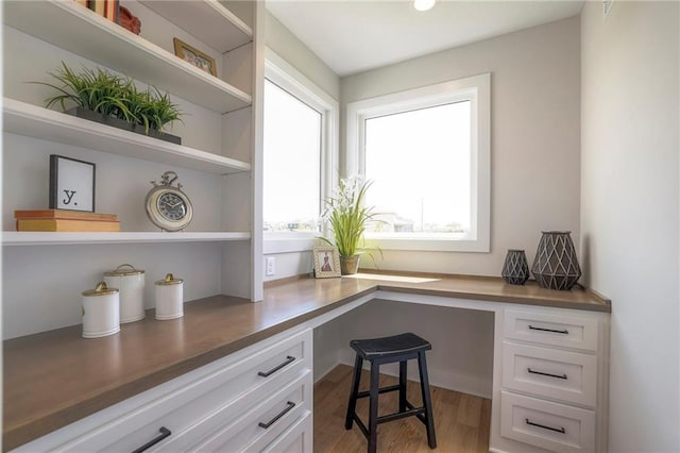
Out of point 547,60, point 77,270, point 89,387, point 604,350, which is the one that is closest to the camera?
point 89,387

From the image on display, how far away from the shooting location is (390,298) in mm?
1963

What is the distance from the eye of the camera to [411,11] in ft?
6.43

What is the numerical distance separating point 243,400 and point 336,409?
3.88ft

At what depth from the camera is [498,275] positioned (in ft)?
7.25

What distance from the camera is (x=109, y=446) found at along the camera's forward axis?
0.76m

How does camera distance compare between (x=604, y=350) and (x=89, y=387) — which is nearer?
(x=89, y=387)

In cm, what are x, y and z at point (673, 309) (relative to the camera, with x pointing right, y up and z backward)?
(94, -24, -95)

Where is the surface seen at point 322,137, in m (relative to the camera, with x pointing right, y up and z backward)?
(-0.14, 0.70, -2.66)

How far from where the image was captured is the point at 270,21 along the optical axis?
6.61 ft

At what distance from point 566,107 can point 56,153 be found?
2.53 meters

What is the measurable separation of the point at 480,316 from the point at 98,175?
2213 mm

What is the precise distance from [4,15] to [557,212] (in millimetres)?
2589

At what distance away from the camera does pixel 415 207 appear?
8.39 feet

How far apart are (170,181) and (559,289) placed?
1974 millimetres

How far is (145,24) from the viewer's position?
4.42ft

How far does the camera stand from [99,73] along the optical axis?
115 cm

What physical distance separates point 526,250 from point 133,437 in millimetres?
2169

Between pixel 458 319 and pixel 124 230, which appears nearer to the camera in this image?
pixel 124 230

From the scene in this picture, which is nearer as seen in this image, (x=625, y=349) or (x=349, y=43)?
(x=625, y=349)

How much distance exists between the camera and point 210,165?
1.46 m

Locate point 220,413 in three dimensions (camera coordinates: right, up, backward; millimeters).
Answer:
(-349, -544, -984)

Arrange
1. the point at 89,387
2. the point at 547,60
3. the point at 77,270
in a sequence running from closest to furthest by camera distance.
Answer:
the point at 89,387 → the point at 77,270 → the point at 547,60
